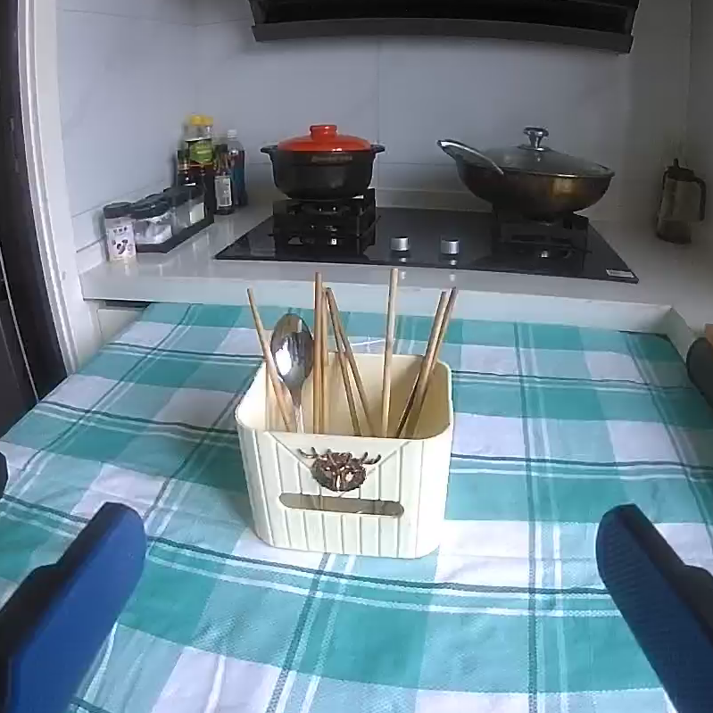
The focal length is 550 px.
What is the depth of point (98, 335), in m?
0.99
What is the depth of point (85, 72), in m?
0.84
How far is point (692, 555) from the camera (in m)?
0.40
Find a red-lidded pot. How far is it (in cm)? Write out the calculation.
Pixel: (320, 167)
Opposite edges: (271, 161), (373, 161)
Apparent span = 373 - 271 = 102 px
True span ~ 20.4 cm
Depth = focal length * true span / apparent span = 550 * 20.4 / 102 = 110.0 cm
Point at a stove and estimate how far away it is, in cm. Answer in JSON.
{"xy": [350, 231], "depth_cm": 106.8}
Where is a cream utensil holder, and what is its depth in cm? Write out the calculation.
Pixel: (340, 489)
Opposite edges: (241, 449), (449, 461)
Apparent span = sqrt((449 - 241)**2 + (461 - 449)**2) = 208 px
True span ~ 15.6 cm
Depth = focal length * true span / apparent span = 550 * 15.6 / 208 = 41.2 cm
